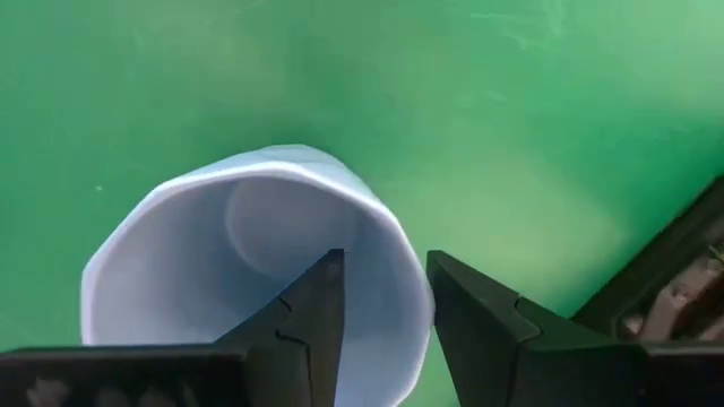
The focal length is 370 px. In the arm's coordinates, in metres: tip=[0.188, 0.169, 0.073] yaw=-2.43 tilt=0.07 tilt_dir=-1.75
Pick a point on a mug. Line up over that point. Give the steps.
Mug: pixel (244, 254)
Where the gripper would land: (397, 266)
Error right in the image ~ -0.059 m
Error up in the image ~ -0.018 m (measured in the arm's xy plane; from this camera angle, the point appears above the landing spot)
Image right, in the arm's axes = (cos(yaw), sin(yaw)) = (cos(-2.43), sin(-2.43)) = (-0.757, -0.653)
Image up, in the arm's axes = (-sin(yaw), cos(yaw)) = (0.653, -0.757)
Move = error right * image right + error up * image up = -0.059 * (-0.757, -0.653) + (-0.018) * (0.653, -0.757) = (0.033, 0.052) m
Goal = tip + move = (0.188, 0.169) + (0.033, 0.052) = (0.221, 0.221) m
Distance to move = sqrt(0.033**2 + 0.052**2) = 0.062 m
Lined up to begin with (within 0.02 m)? 0.062 >= 0.02, so no
